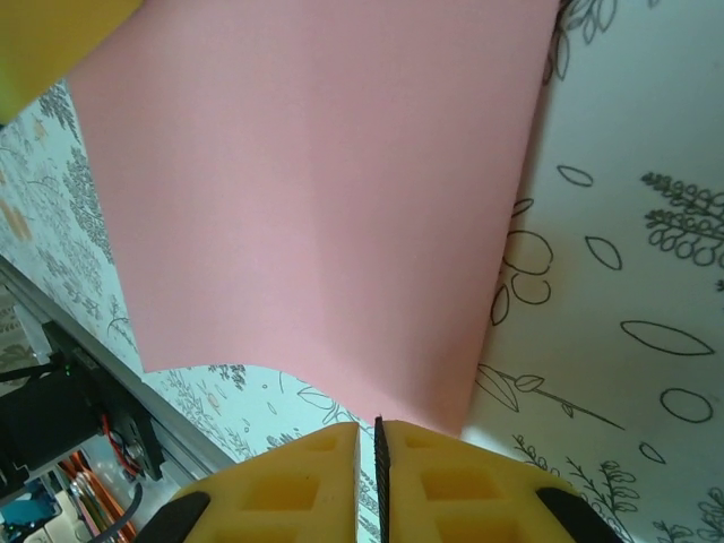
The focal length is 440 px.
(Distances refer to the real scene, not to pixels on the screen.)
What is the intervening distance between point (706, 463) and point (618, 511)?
0.069 ft

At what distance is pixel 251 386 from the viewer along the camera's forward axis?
0.168 metres

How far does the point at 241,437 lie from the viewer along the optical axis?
0.197 metres

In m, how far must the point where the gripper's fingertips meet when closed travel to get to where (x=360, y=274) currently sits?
0.036

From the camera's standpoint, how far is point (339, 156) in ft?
0.297

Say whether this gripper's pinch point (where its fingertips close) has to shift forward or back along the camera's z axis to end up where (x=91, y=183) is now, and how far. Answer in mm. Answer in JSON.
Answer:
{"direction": "forward", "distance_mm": 106}

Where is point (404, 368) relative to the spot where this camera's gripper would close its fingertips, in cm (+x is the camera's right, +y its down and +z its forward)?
(0.8, -1.3, 0.9)

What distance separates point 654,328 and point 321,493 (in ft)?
0.177

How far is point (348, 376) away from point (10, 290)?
61.3 cm

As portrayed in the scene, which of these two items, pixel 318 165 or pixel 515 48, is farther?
pixel 318 165

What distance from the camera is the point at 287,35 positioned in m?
0.083

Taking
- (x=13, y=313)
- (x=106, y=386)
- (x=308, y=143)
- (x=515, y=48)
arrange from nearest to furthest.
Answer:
(x=515, y=48) < (x=308, y=143) < (x=106, y=386) < (x=13, y=313)

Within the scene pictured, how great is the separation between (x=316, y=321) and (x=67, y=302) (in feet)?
1.030

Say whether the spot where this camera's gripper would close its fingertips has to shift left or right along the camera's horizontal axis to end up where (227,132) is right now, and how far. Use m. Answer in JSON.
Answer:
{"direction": "left", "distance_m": 0.033}

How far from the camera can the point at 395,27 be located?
0.236 ft

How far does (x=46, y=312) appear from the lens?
0.426 meters

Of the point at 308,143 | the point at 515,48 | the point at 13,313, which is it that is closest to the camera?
the point at 515,48

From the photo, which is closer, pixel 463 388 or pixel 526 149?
pixel 526 149

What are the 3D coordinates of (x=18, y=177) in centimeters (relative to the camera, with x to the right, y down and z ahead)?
(-22.8, -6.2, 28.7)

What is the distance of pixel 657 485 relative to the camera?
73mm

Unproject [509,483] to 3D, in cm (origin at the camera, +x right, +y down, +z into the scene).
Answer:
(2.1, 3.1, 6.4)

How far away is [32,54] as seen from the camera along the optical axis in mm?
64

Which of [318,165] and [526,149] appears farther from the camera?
[318,165]

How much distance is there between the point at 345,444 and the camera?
7.8 cm

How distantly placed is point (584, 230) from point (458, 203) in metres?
0.021

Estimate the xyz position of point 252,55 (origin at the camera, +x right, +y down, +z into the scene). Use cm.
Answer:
(-2.3, -4.4, 8.9)
